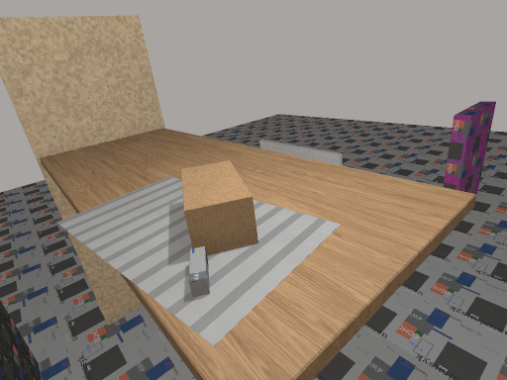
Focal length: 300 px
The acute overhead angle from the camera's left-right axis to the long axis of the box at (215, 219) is 76 degrees.
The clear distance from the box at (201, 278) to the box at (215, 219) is 11 millimetres.
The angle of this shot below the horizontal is 24 degrees.
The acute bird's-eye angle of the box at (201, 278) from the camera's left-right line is 80 degrees.
